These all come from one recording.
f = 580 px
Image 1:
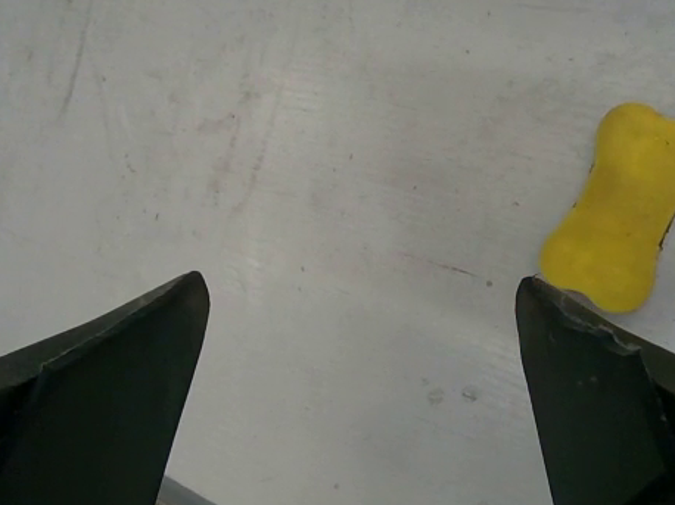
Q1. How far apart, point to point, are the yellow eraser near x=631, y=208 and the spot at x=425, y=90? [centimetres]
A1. I'd say 10.1 cm.

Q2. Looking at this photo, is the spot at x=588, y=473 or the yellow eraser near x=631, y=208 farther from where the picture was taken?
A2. The yellow eraser near x=631, y=208, it's more distant.

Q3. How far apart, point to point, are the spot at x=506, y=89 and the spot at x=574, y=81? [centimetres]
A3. Somewhere around 2.7 cm.

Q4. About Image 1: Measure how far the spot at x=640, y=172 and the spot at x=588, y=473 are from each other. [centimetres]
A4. Estimated: 13.2 cm.

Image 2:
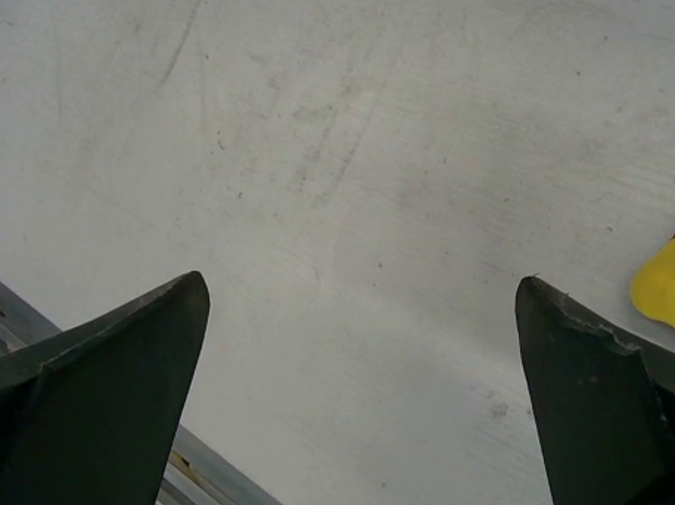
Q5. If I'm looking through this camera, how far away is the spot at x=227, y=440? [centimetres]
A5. Somewhere near 32.2 cm.

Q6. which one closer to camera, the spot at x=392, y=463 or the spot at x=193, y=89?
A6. Pretty sure it's the spot at x=392, y=463.

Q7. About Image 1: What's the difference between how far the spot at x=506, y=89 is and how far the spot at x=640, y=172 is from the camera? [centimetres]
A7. Around 4.0 cm, I think.

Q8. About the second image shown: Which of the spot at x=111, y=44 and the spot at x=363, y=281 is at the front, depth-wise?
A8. The closer one is the spot at x=363, y=281.

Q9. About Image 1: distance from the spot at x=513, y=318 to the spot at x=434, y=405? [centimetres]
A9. It comes to 5.3 cm.

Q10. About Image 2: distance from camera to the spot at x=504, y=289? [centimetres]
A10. 24.8 cm.

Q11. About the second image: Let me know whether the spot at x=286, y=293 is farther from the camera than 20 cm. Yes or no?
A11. yes

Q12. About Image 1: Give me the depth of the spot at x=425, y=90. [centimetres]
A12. The camera is 24.8 cm from the spot at x=425, y=90.

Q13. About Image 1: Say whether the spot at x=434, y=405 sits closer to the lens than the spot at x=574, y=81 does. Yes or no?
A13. no

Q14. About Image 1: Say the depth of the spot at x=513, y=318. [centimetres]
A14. Roughly 23.4 cm from the viewpoint.

